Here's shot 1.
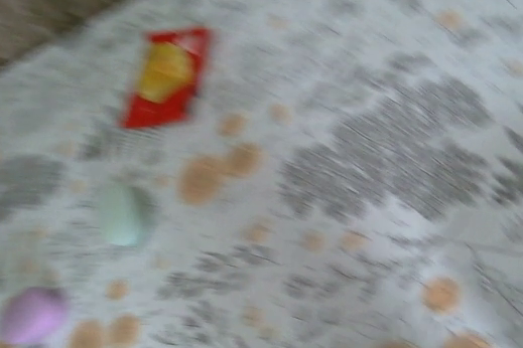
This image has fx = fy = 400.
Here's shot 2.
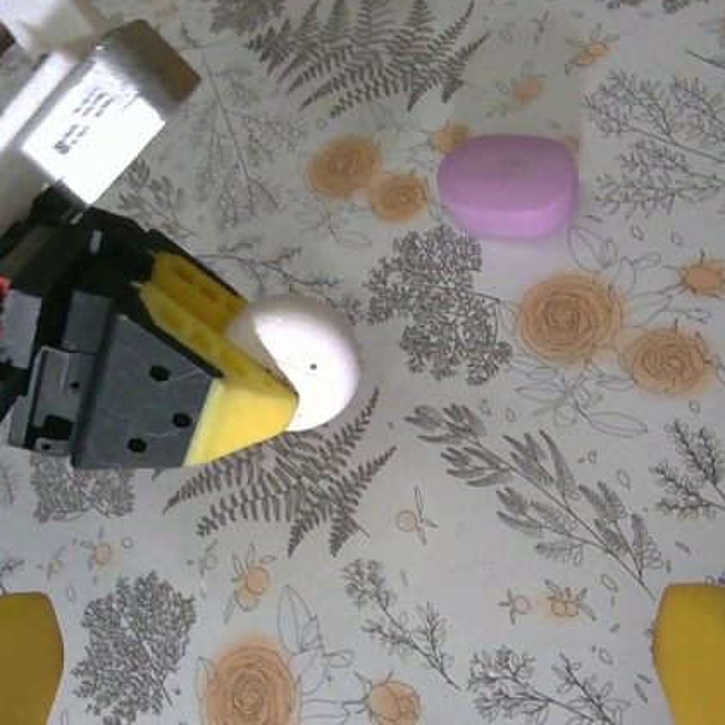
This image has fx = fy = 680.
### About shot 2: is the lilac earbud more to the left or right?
right

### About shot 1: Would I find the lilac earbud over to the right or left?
left

